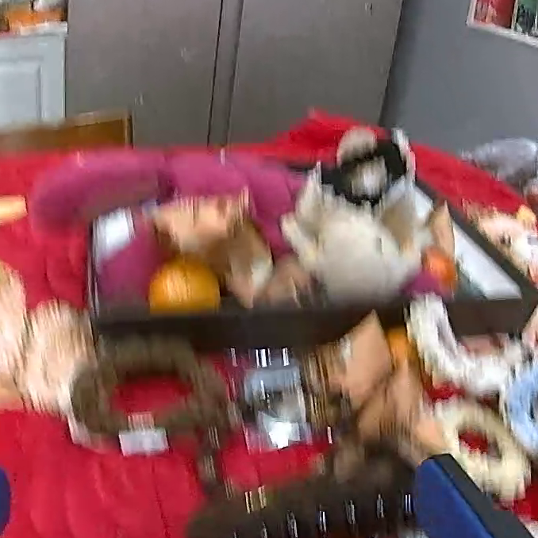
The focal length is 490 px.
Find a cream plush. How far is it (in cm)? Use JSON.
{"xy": [354, 252], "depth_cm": 26.2}
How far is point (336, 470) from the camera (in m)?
0.192
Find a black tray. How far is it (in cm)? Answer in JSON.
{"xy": [306, 325], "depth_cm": 26.6}
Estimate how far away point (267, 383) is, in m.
0.254
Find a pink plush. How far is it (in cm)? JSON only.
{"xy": [147, 185], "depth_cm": 30.5}
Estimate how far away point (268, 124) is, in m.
1.277
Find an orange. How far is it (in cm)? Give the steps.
Position in the image: (183, 286)
Opposite edges: (148, 287), (219, 282)
Size in pixels = sqrt((219 - 148)^2 + (287 - 282)^2) = 71 px
Real size ≈ 3.9 cm
Depth = focal length * real size / size in pixels = 490 * 3.9 / 71 = 26.9 cm
